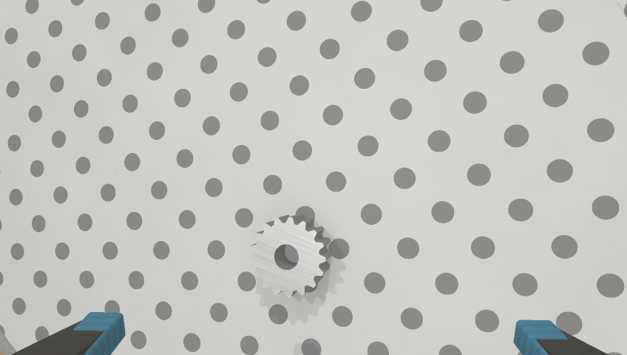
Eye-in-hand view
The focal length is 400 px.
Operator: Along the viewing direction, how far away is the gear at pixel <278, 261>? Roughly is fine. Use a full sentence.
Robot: The estimated depth of the gear at pixel <278, 261> from the camera is 171mm.
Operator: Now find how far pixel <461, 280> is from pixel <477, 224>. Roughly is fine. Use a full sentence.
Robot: As the crow flies, pixel <477, 224> to pixel <461, 280> is 24mm.
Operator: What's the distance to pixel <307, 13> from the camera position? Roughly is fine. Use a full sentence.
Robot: Measured from the camera, pixel <307, 13> is 182mm away.
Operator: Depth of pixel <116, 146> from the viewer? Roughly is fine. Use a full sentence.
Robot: The estimated depth of pixel <116, 146> from the camera is 205mm.
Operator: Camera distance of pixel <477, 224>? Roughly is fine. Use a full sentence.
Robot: Seen from the camera, pixel <477, 224> lies at a depth of 164mm.
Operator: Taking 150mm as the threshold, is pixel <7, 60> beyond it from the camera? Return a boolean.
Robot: True
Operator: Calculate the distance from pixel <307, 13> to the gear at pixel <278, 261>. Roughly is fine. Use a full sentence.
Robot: The actual distance between pixel <307, 13> and the gear at pixel <278, 261> is close to 112mm.
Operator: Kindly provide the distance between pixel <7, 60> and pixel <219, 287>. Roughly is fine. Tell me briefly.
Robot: Straight-line distance, pixel <7, 60> to pixel <219, 287>: 175mm.
